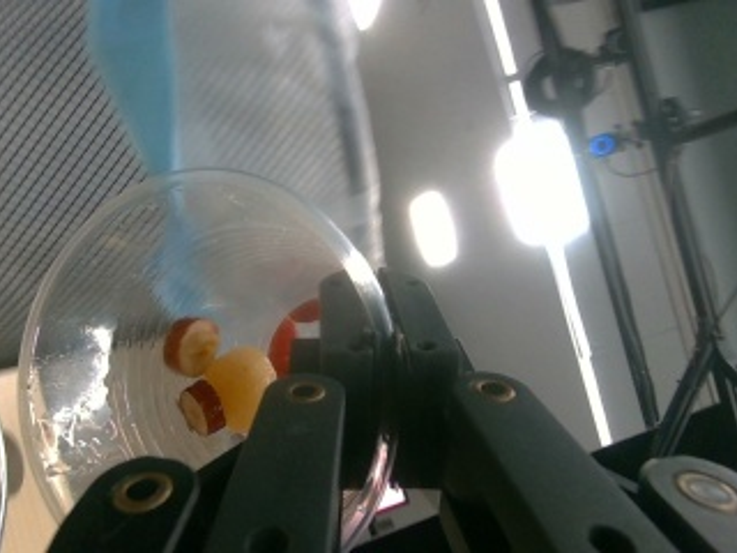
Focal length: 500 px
Which of the spot at pixel x=443, y=436 and the spot at pixel x=477, y=130 is at the greater distance from the camera?
Answer: the spot at pixel x=477, y=130
Which of the spot at pixel x=418, y=192 and the spot at pixel x=330, y=146 is at the greater distance from the camera?
Answer: the spot at pixel x=418, y=192
Can you measure the spot at pixel x=330, y=146 to the spot at pixel x=418, y=192? Use metres.
Answer: 2.02 metres
distance camera the spot at pixel x=512, y=130
Use metres.
Answer: 2.12 metres
How far apart are the spot at pixel x=443, y=436 and the spot at pixel x=477, y=130 in real space, point to point? Use metres.
Answer: 2.18 metres
